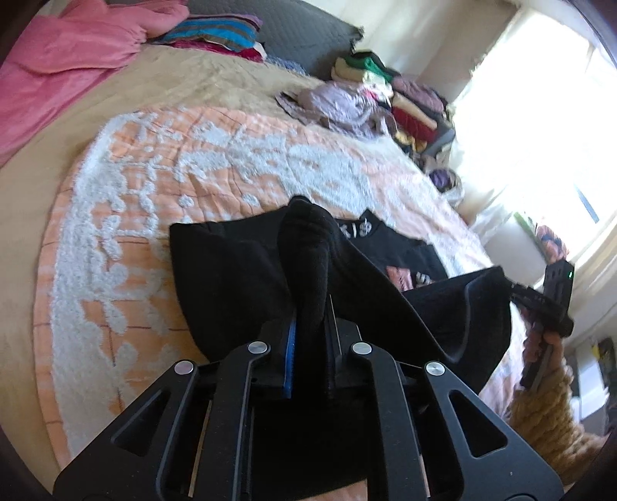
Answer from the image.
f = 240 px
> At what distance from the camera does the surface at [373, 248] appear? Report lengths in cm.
Close to 30.8 centimetres.
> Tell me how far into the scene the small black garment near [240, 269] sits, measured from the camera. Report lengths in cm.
It's about 16.9 centimetres away.
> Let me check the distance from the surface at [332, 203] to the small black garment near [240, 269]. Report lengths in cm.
Close to 22.3 centimetres.
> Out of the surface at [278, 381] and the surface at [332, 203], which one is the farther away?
That's the surface at [332, 203].
